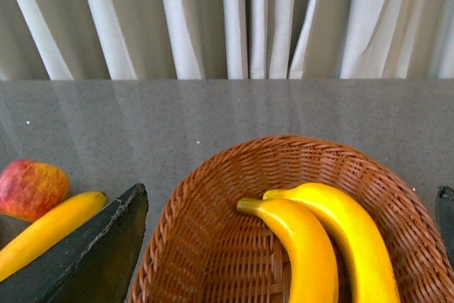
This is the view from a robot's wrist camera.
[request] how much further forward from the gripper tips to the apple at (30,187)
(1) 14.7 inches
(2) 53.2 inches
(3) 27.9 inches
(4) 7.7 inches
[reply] (4) 7.7 inches
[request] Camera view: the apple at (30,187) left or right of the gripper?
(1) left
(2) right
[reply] (1) left
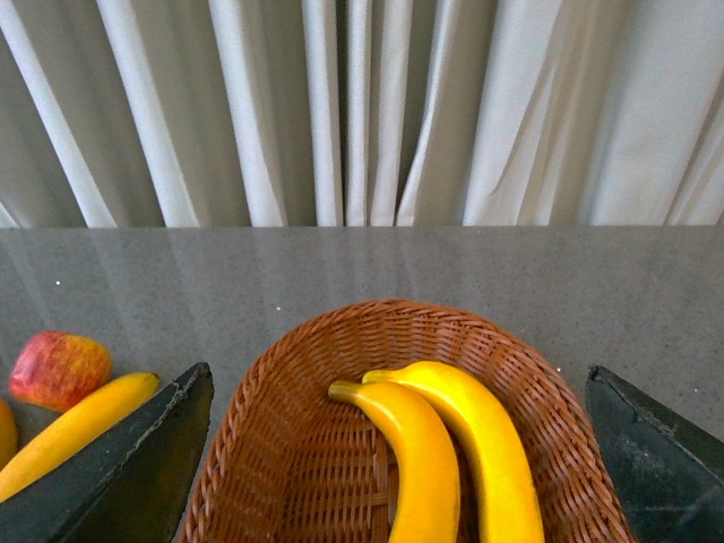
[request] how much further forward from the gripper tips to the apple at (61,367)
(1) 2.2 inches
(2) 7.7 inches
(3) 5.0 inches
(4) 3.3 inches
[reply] (2) 7.7 inches
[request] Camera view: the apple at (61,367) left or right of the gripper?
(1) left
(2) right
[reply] (1) left
